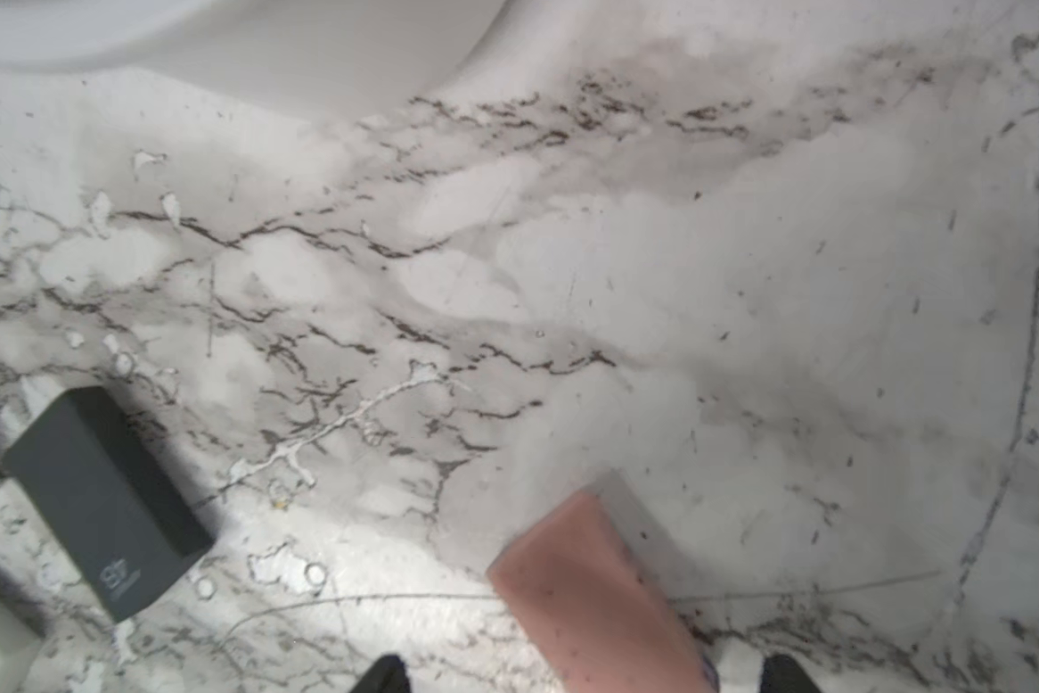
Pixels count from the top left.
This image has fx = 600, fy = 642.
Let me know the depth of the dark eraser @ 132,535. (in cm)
13.1 cm
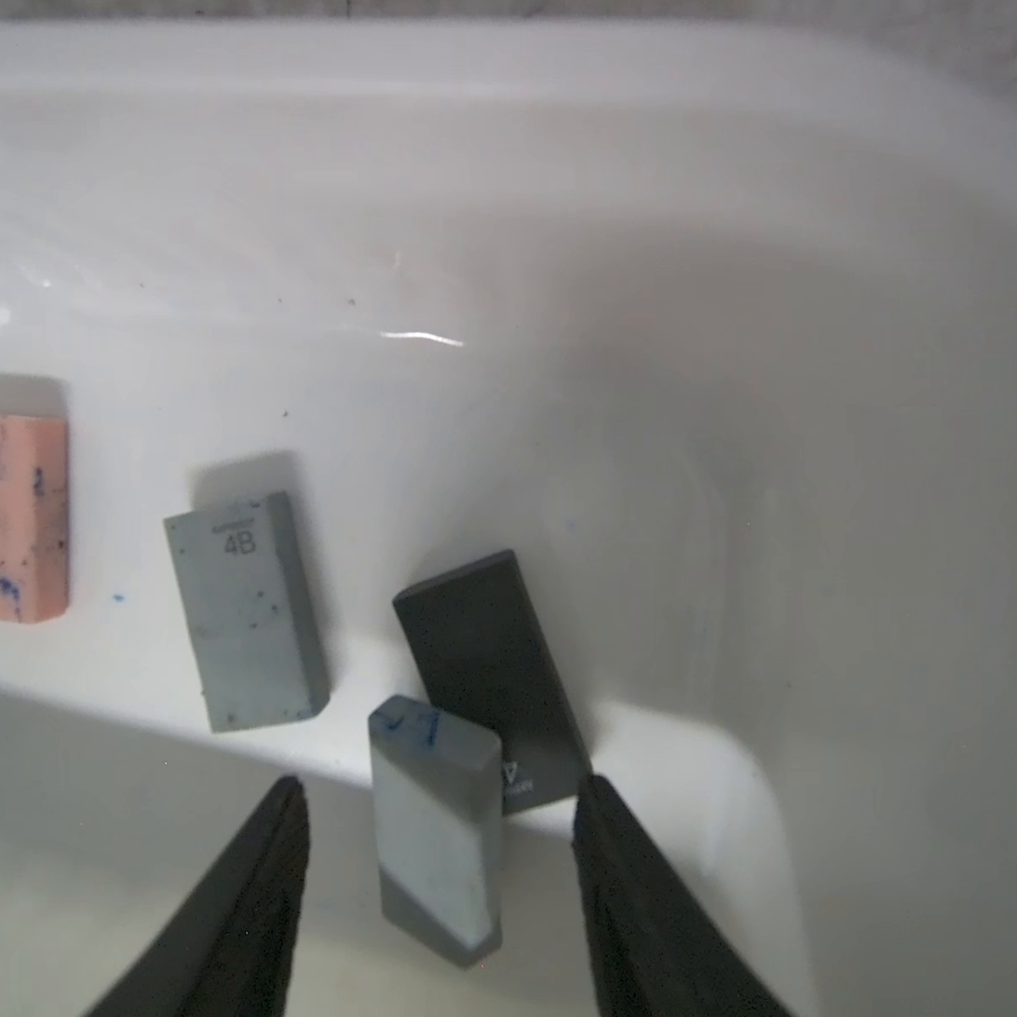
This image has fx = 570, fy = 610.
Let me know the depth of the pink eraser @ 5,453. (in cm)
12.4 cm
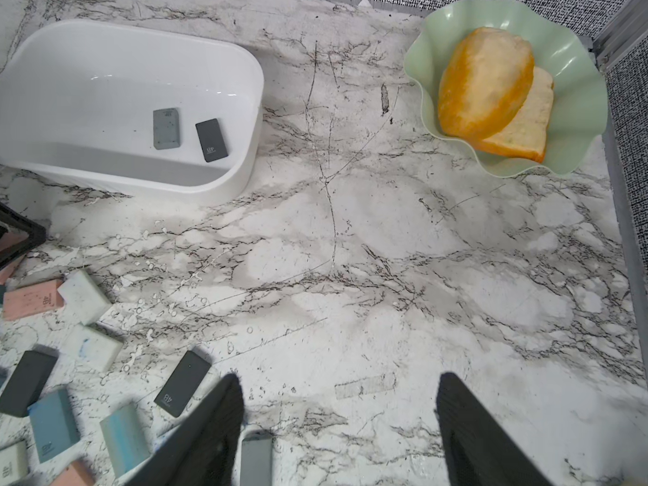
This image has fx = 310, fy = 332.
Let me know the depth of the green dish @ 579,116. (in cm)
35.4 cm
